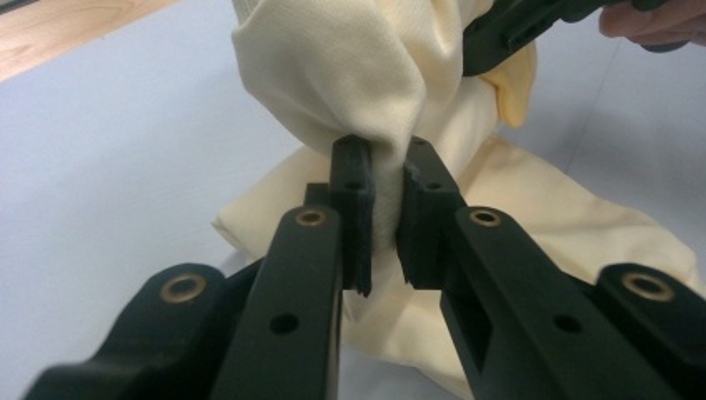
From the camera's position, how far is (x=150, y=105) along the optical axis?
216mm

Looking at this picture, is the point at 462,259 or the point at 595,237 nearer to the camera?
the point at 462,259

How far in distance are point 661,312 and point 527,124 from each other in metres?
0.219

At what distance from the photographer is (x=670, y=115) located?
10.86 inches

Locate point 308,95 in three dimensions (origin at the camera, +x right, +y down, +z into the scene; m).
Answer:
(-0.012, -0.029, 0.100)

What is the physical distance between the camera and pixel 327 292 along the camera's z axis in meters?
0.059

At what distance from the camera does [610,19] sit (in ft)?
0.424

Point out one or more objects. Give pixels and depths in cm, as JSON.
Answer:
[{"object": "cloth", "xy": [367, 75], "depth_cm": 9.2}]

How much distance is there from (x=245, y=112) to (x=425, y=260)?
173 mm

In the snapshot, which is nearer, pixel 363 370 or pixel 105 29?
pixel 363 370

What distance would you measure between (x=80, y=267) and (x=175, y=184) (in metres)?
0.056

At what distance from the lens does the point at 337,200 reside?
0.273 ft

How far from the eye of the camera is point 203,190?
0.189 m

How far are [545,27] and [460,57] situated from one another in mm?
54

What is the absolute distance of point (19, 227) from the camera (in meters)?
0.166

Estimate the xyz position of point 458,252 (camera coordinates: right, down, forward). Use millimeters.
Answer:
(21, 11, 74)

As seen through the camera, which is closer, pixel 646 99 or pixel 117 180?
pixel 117 180

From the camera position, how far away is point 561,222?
0.613 ft
